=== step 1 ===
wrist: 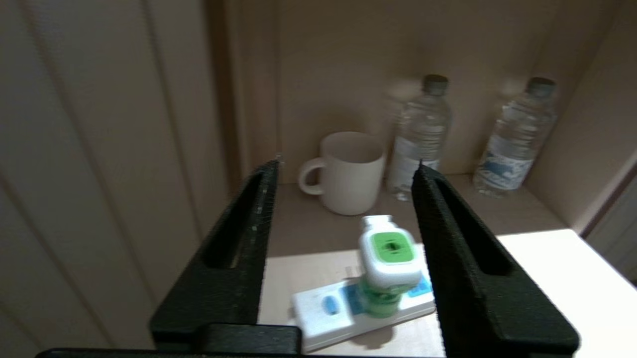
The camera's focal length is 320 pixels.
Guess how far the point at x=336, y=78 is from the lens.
The camera is 44.2 centimeters from the point at x=336, y=78.
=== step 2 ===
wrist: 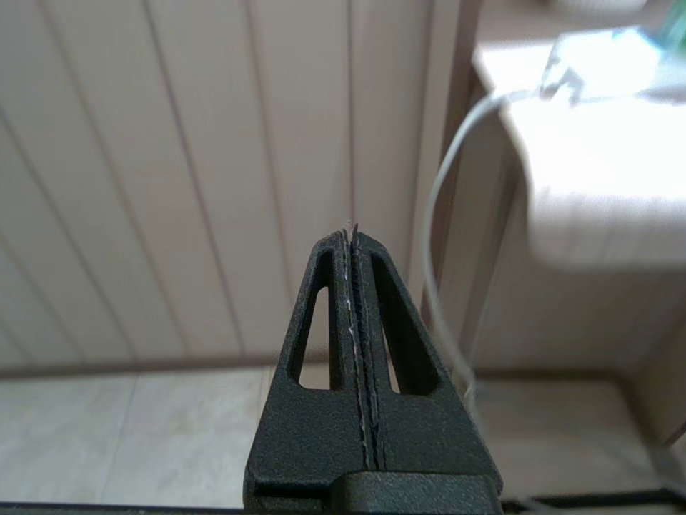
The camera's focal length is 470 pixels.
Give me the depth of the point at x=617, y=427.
Maybe 92.1 centimeters.
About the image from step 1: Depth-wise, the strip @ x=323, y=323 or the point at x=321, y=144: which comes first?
The strip @ x=323, y=323 is the nearer one.
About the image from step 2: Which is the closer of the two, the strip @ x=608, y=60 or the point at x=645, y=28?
It looks like the strip @ x=608, y=60 is nearer.
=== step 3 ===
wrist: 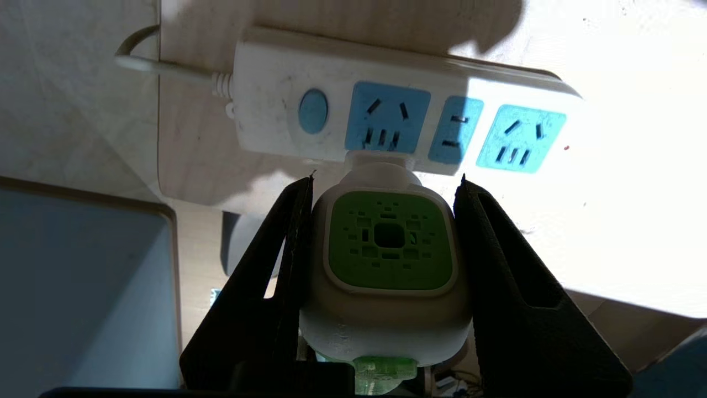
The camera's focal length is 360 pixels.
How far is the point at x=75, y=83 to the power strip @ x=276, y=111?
Roughly 109.7 centimeters in a straight line.
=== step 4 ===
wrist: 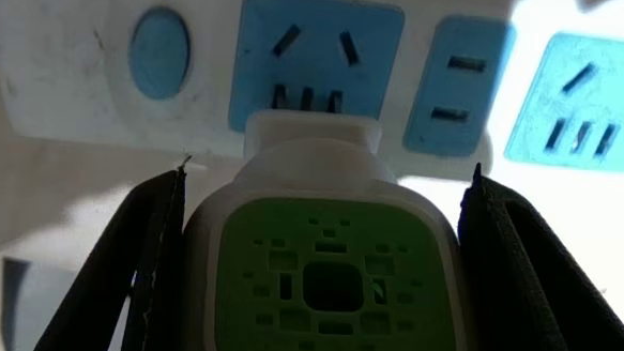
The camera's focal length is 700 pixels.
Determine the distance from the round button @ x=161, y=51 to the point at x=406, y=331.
It comes to 8.1 centimeters.
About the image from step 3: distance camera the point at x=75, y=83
It's 94.7 centimeters away.
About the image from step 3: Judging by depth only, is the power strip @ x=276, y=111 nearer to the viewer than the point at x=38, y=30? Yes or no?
Yes
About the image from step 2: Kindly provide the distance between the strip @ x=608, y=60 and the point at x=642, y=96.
Just about 3.6 centimeters.
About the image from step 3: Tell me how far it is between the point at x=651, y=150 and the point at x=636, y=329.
133.8 centimeters or so.
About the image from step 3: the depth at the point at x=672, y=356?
About 103.4 centimeters from the camera.
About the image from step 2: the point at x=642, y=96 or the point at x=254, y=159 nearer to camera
the point at x=642, y=96
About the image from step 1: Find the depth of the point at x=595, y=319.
Its depth is about 35.7 centimeters.
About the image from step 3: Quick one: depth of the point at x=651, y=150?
Somewhere near 20.6 centimeters.
